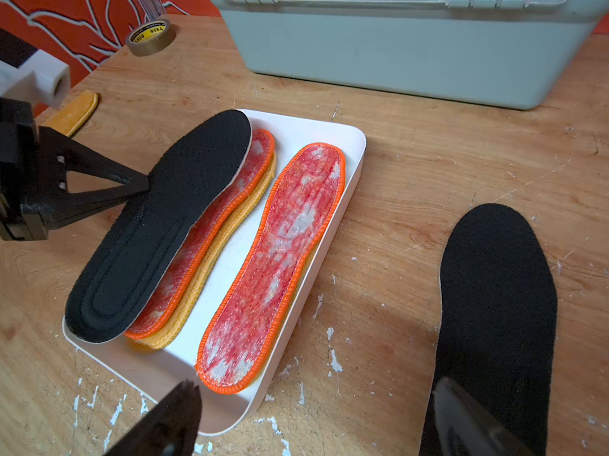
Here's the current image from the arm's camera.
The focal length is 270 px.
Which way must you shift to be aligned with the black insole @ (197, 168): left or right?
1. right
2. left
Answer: 2. left
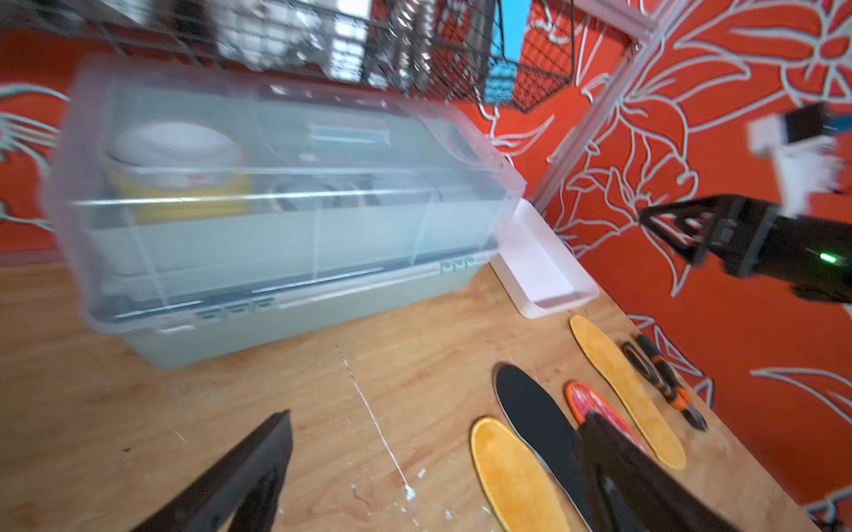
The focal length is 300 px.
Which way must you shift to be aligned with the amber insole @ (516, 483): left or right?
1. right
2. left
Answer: 1. right
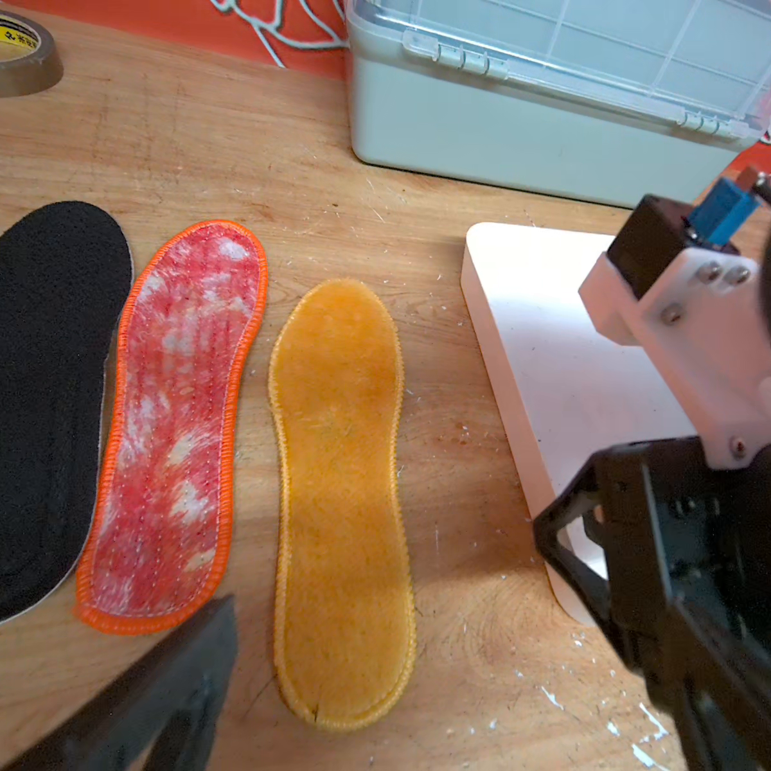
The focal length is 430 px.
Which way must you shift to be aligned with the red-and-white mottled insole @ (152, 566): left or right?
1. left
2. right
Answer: 1. left
